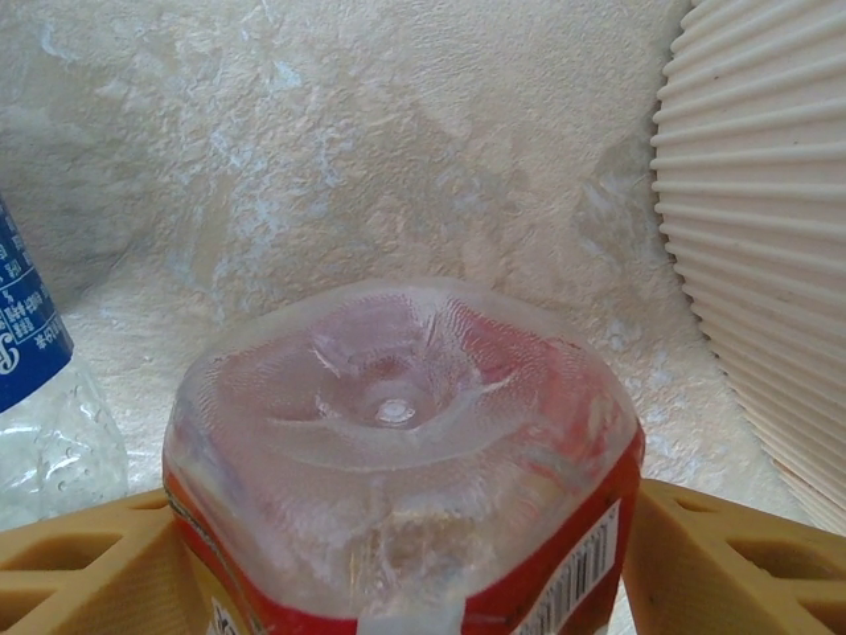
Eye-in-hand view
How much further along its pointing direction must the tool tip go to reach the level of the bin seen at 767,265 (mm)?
13 millimeters ahead.

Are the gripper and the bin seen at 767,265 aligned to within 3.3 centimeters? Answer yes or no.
No

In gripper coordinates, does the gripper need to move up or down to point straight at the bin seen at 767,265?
It's up in the gripper's frame.

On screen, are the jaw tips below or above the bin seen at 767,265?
In the photo, the jaw tips are below the bin seen at 767,265.

